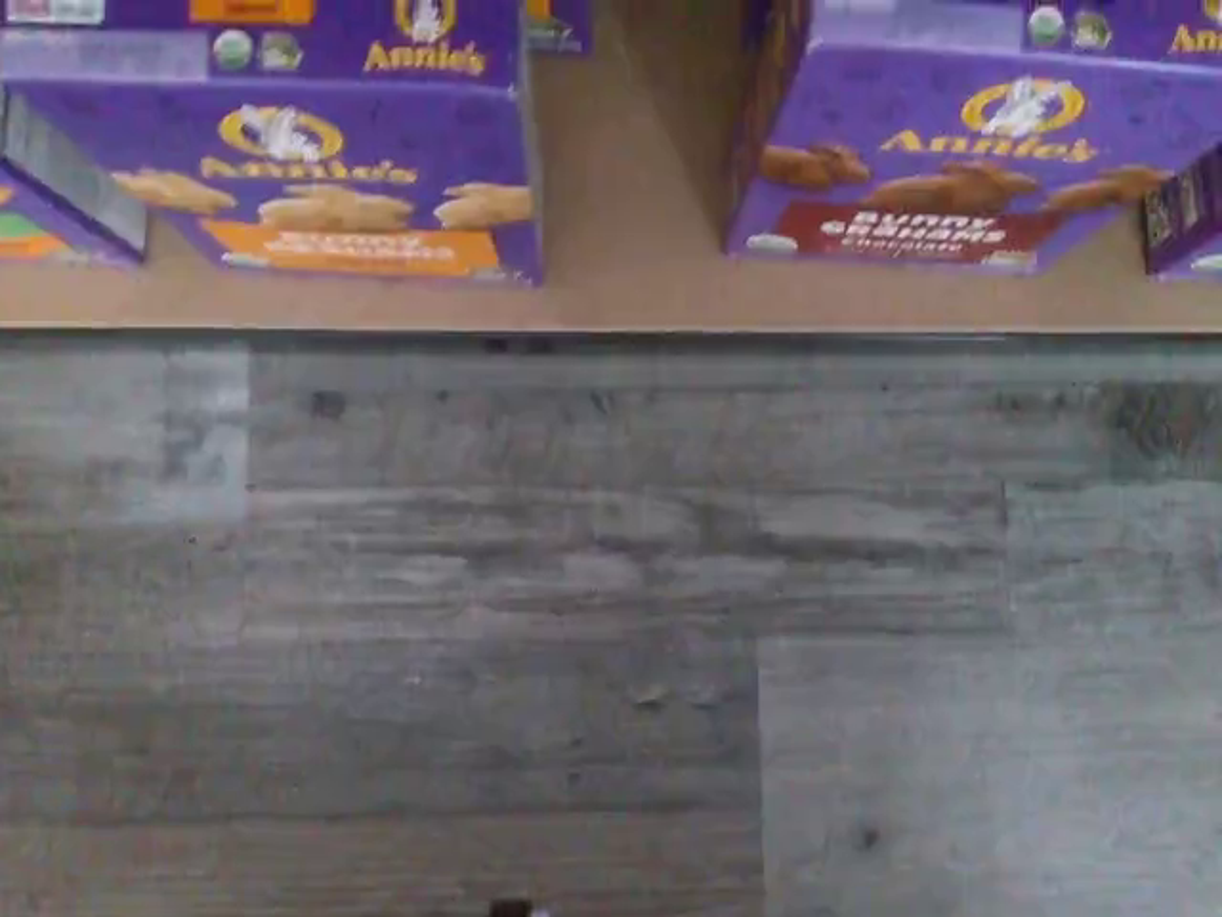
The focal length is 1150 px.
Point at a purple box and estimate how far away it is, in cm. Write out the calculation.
Position in the image: (308, 134)
Opposite edges: (79, 142), (531, 142)
Size in the image = 531 - 79 = 452 px
True size ≈ 13.4 cm
Depth = focal length · true size / size in the image = 1150 · 13.4 / 452 = 34.1 cm
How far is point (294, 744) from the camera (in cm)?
55.0
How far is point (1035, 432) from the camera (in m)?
0.58
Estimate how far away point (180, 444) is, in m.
0.56
